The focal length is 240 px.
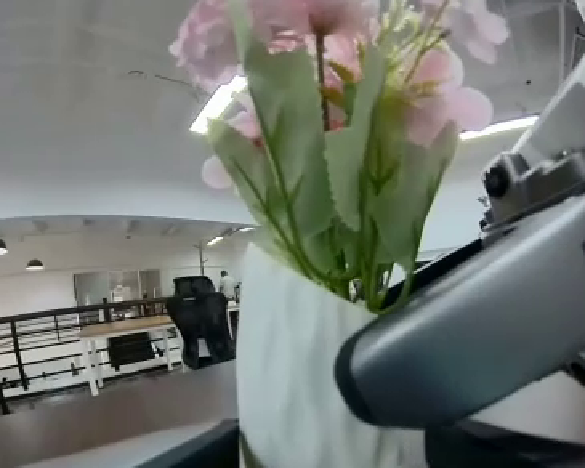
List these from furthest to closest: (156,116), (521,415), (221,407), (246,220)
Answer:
1. (246,220)
2. (156,116)
3. (221,407)
4. (521,415)

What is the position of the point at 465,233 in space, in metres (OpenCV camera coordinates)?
(3.191, -0.173, 3.899)

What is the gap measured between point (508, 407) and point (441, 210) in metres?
4.908

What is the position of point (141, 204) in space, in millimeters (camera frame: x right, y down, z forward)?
(-2059, -482, 3237)

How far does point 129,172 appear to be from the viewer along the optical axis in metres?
3.211

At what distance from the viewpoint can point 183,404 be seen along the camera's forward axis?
1.195 feet

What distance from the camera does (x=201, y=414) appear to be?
1.052 ft

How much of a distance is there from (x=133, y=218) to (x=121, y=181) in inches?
20.67

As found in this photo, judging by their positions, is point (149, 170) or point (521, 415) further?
point (149, 170)

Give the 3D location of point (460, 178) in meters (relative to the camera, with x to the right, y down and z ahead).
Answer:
(3.133, -1.230, 4.080)

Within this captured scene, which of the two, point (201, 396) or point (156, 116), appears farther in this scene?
point (156, 116)

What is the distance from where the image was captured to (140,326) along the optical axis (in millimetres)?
2083

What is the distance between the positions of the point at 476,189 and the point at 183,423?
5157 millimetres

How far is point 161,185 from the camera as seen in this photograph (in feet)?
11.378

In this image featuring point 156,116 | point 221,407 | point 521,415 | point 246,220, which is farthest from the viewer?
point 246,220

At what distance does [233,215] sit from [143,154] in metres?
1.630

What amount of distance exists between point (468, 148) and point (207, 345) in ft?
17.309

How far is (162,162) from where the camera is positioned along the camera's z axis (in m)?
3.545

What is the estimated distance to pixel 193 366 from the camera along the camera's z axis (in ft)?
5.645

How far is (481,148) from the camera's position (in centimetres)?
380.5

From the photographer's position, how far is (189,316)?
5.723 feet

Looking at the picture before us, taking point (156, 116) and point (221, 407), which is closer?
point (221, 407)

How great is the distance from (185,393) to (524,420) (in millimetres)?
595
